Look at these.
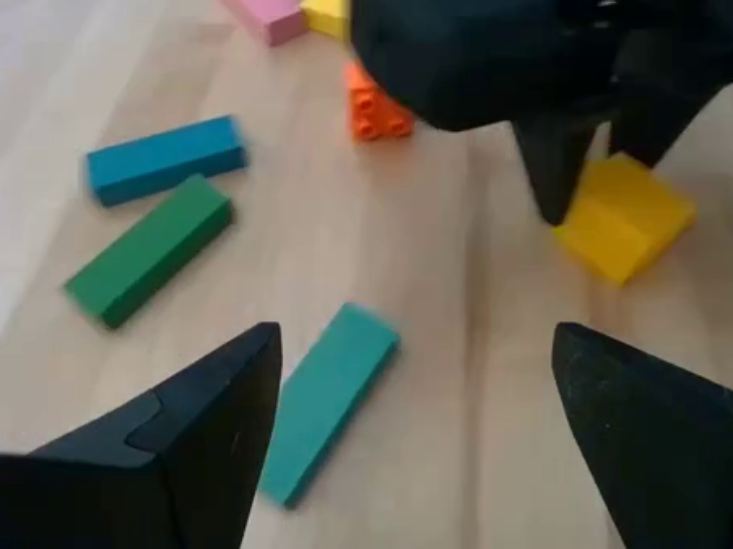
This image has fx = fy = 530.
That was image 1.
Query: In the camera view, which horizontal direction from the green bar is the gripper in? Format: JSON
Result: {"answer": "right"}
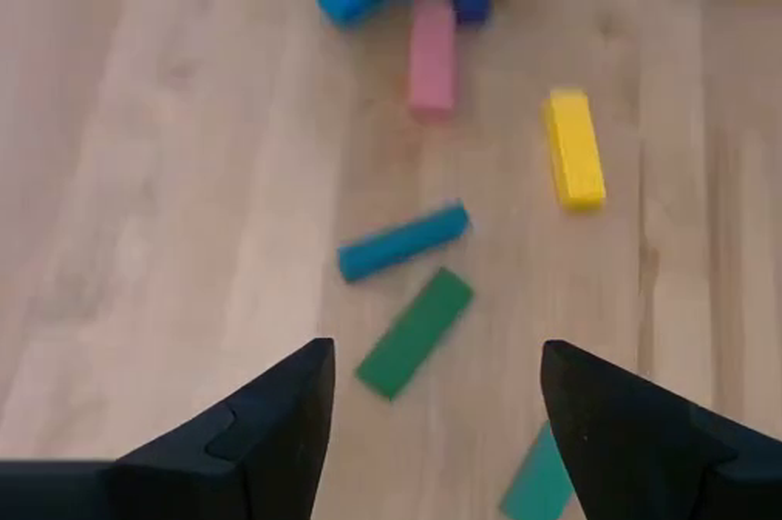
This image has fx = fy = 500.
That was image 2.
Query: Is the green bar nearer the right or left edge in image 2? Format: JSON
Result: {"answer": "right"}
